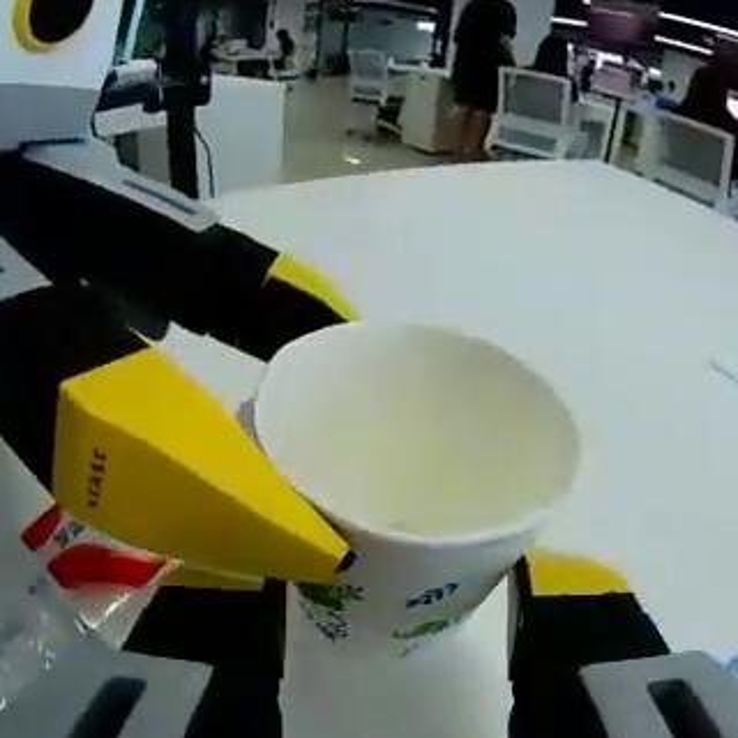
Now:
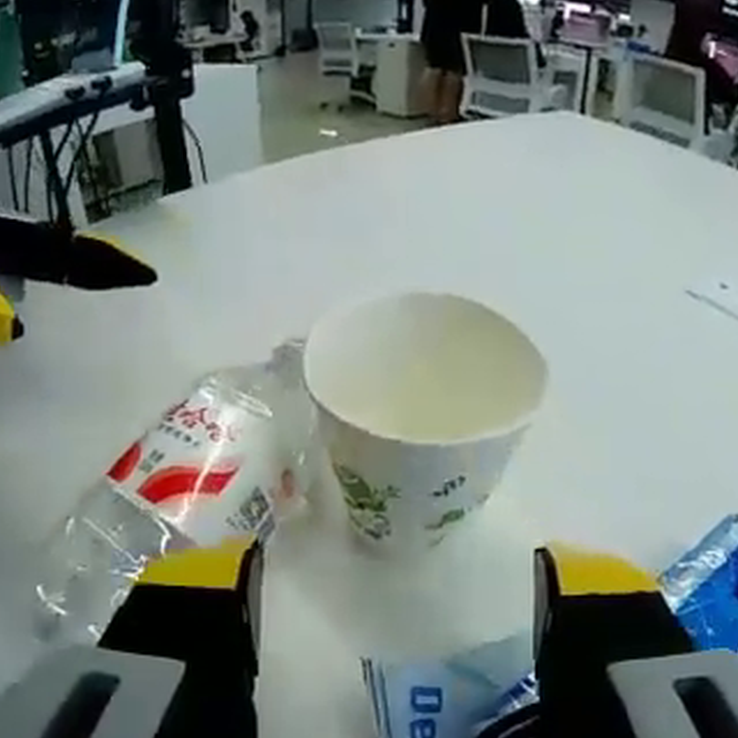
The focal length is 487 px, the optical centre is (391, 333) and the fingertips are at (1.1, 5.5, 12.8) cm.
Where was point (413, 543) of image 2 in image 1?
[376, 651]
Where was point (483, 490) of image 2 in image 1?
[472, 599]
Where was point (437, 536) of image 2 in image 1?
[407, 646]
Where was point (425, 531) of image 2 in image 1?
[393, 639]
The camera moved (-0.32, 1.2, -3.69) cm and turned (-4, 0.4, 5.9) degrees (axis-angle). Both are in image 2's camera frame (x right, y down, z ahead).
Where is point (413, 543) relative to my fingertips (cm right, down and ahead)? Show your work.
In image 1: (376, 651)
Lens distortion: too large to triangulate
Estimated depth ≈ 15.8 cm
Right of the camera ≈ 0.8 cm
Down from the camera ≈ 7.3 cm
From the fingertips = (right, down, depth) − fingertips = (0.8, 7.3, 15.8) − (1.1, 5.5, 12.8) = (-0.3, 1.8, 3.0) cm
Between the fingers? no
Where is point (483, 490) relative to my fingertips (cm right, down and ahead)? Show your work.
In image 1: (472, 599)
Lens distortion: too large to triangulate
Estimated depth ≈ 14.3 cm
Right of the camera ≈ 2.8 cm
Down from the camera ≈ 4.8 cm
From the fingertips = (right, down, depth) − fingertips = (2.8, 4.8, 14.3) − (1.1, 5.5, 12.8) = (1.7, -0.7, 1.5) cm
Between the fingers? no
